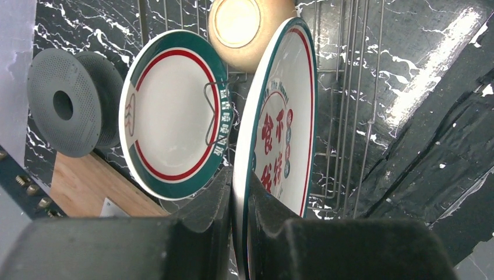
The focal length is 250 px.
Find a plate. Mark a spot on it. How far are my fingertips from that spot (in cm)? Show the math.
Where the fingertips would meet: at (238, 172), depth ≈ 14.9 cm
Plate: at (170, 122), depth ≈ 30.1 cm
Forward = object depth − fingertip depth = 30.1 − 14.9 = 15.2 cm
Right of the fingertips ≈ -8.4 cm
Down from the fingertips ≈ -4.2 cm
Straight-line distance = √(forward² + right² + down²) = √(15.2² + (-8.4)² + (-4.2)²) = 17.9 cm
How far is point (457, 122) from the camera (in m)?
0.298
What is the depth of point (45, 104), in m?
0.475
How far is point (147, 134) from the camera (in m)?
0.267
